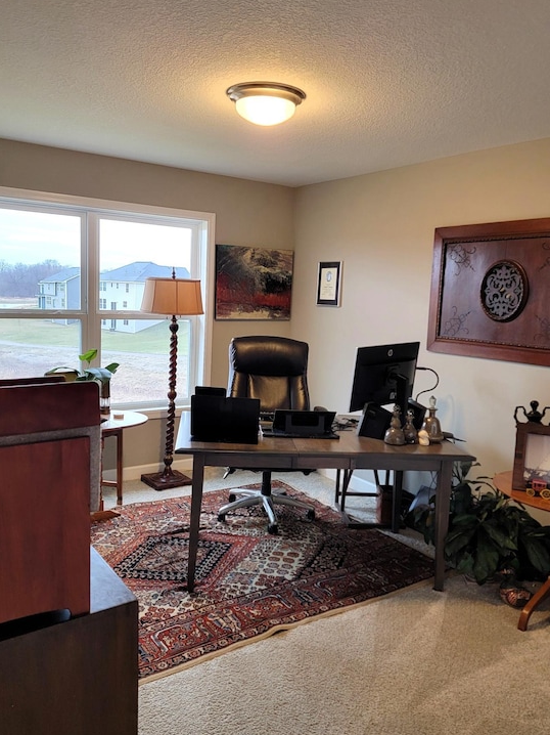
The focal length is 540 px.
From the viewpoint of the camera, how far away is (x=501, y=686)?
85.8 inches

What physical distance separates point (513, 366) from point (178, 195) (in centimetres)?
284

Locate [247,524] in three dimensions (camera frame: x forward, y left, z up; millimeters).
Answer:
(3621, 182, -1047)

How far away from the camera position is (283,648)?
236 cm

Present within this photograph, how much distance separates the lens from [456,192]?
3.57 meters

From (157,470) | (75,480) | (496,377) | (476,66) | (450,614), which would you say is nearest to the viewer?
(75,480)

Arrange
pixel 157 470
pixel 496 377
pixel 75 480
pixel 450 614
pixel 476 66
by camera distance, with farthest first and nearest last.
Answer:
pixel 157 470, pixel 496 377, pixel 450 614, pixel 476 66, pixel 75 480

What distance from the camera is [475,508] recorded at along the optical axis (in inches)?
123

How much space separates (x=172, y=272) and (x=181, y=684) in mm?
3182

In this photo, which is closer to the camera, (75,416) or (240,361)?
(75,416)

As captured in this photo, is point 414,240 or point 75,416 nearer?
point 75,416

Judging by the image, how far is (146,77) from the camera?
7.86ft

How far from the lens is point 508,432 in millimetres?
3325

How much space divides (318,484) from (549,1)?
358 centimetres

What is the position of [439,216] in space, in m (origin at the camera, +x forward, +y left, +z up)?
(3.70, -1.13, 1.04)

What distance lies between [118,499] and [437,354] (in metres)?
2.46

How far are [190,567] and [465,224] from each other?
267 centimetres

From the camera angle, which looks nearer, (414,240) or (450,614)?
(450,614)

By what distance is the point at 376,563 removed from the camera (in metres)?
3.16

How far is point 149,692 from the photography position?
2.07 m

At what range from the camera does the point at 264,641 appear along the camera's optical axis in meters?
2.40

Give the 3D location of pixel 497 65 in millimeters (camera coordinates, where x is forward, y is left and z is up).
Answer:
(2124, -883, 1201)

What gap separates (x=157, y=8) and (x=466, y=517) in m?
2.78
